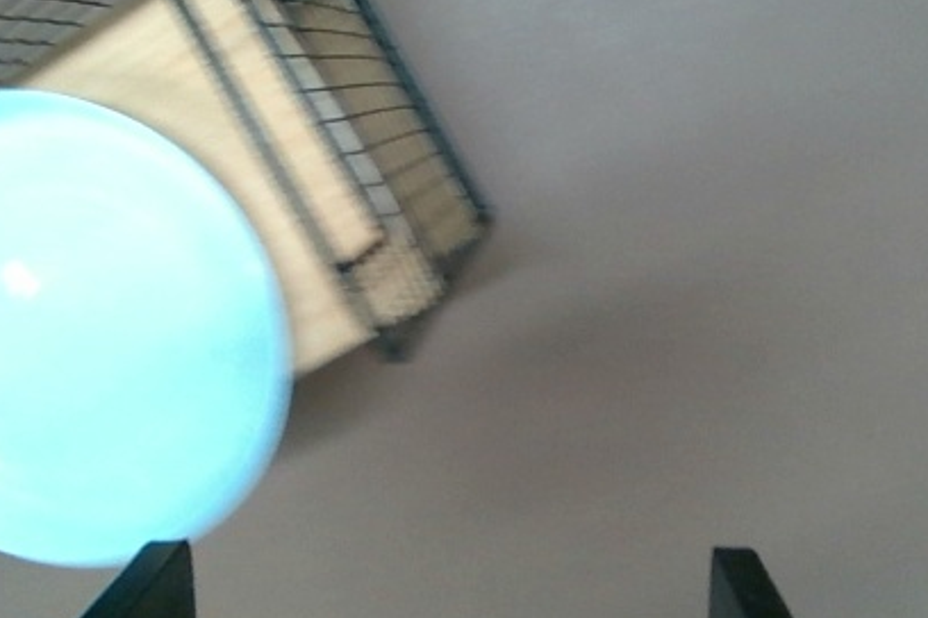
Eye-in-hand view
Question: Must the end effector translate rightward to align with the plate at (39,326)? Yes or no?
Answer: No

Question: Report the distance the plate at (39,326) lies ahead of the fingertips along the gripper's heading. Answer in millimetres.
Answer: 147

